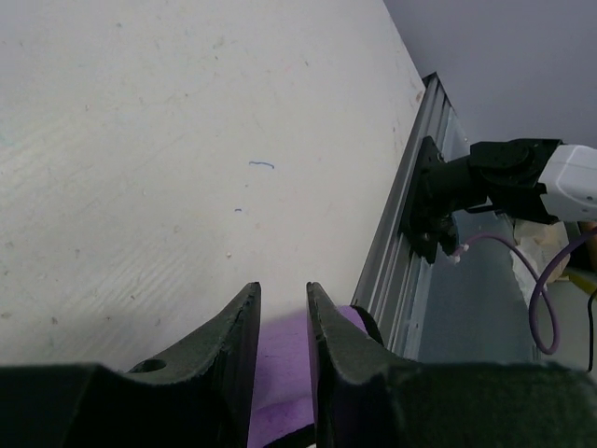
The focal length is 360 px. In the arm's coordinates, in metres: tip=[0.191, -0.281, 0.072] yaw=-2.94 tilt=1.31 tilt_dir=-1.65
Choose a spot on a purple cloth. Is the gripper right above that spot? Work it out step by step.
Purple cloth: at (283, 405)
Spot straight below the gripper: (194, 303)
Offset right in the image ≈ 0.047 m
Offset up in the image ≈ -0.051 m
Image right, in the arm's axes = (cos(yaw), sin(yaw)) = (cos(-2.94), sin(-2.94)) = (-0.980, -0.200)
Image up, in the arm's axes = (-sin(yaw), cos(yaw)) = (0.200, -0.980)
Move = offset right * image right + offset up * image up = 0.047 * (-0.980, -0.200) + (-0.051) * (0.200, -0.980) = (-0.056, 0.041) m
Goal = tip + move = (0.191, -0.281) + (-0.056, 0.041) = (0.135, -0.240) m
Length of the move = sqrt((-0.056)^2 + 0.041^2) = 0.069 m
Lined up (within 0.02 m)? 0.069 >= 0.02, so no
